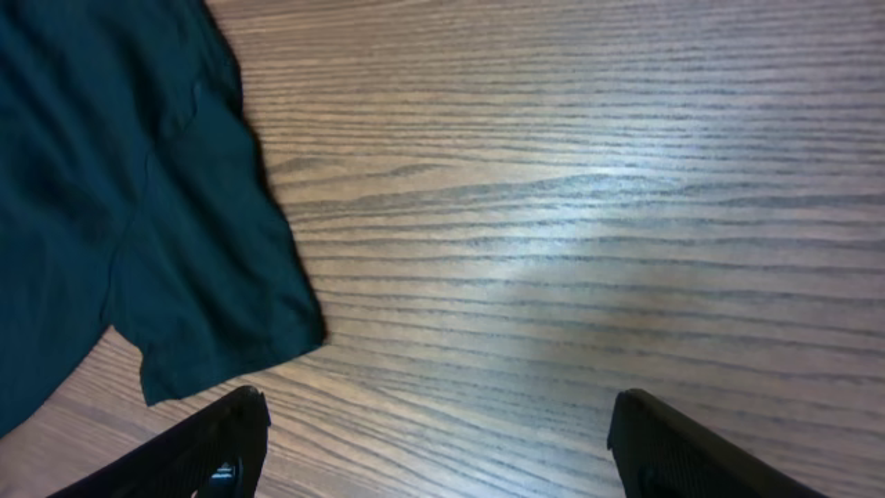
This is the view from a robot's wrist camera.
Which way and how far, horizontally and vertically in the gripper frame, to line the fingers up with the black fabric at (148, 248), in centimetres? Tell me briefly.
It's 19.5cm left and 5.3cm down in the gripper's frame.
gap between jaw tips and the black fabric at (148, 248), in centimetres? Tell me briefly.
28.2cm from the fingertips.
